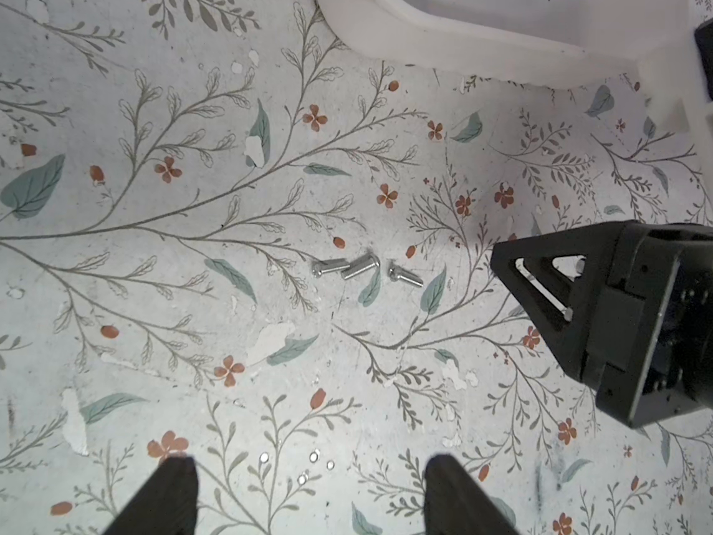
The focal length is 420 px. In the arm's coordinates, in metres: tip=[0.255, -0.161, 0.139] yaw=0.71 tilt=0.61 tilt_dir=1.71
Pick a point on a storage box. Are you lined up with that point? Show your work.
Storage box: pixel (394, 22)
Where the gripper would land, going straight down: (228, 352)
Offset right in the image: about 0.069 m
Offset up in the image: about 0.149 m
Image right, in the arm's axes = (cos(yaw), sin(yaw)) = (cos(0.71), sin(0.71)) = (0.758, 0.652)
Image up, in the arm's axes = (-sin(yaw), cos(yaw)) = (-0.652, 0.758)
Move = offset right * image right + offset up * image up = 0.069 * (0.758, 0.652) + 0.149 * (-0.652, 0.758) = (-0.045, 0.158) m
Target = tip + move = (0.255, -0.161) + (-0.045, 0.158) = (0.210, -0.003) m
Distance to move = sqrt((-0.045)^2 + 0.158^2) = 0.164 m
Lined up (within 0.02 m)? 0.164 >= 0.02, so no
